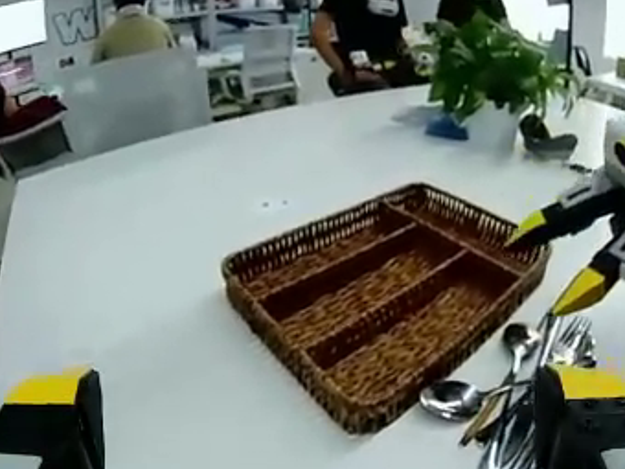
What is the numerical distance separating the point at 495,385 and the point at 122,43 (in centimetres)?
217.6

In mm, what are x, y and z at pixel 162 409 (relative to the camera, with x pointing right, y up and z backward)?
(-138, -165, -319)

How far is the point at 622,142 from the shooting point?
236 millimetres

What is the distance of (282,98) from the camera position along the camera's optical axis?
2902 mm

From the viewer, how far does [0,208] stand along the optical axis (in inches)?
92.98

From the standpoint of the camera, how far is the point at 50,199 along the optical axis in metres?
0.74

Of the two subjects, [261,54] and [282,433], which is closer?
[282,433]

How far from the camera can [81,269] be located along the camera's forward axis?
513mm

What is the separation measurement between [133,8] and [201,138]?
1.43 meters

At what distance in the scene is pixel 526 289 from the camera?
415mm

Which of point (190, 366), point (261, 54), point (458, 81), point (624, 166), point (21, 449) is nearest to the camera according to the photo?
point (21, 449)

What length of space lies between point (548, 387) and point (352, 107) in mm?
1253

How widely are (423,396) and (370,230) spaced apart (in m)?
0.29

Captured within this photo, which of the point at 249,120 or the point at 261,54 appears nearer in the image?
the point at 249,120

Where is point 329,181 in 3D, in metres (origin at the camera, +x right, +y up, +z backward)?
(0.034, 0.103, -0.749)

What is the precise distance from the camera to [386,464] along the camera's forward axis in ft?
0.92

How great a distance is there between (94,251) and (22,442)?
576 millimetres

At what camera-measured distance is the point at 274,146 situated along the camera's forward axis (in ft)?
3.06

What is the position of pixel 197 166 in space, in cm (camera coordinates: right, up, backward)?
(-25.9, 15.2, -84.1)

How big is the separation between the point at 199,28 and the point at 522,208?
4.67 metres

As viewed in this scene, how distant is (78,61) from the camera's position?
3675 millimetres

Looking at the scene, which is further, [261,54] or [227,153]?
[261,54]

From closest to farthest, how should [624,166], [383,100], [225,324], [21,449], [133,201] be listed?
[21,449] < [624,166] < [225,324] < [133,201] < [383,100]
